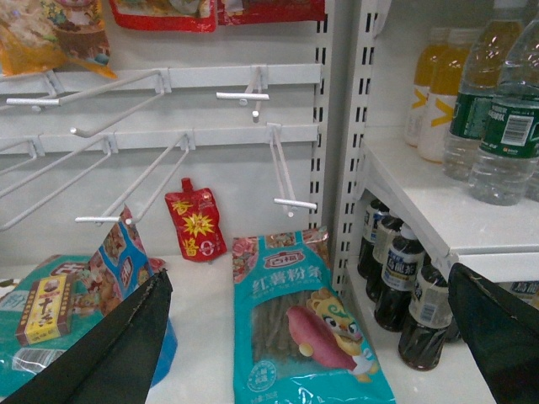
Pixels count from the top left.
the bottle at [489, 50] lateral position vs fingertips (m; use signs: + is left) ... -0.24
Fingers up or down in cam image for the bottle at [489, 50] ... up
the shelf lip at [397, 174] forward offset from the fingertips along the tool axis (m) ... 0.37
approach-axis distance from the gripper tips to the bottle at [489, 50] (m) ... 0.35
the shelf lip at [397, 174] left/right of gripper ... right
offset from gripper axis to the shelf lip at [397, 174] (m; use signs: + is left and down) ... [-0.17, 0.13]
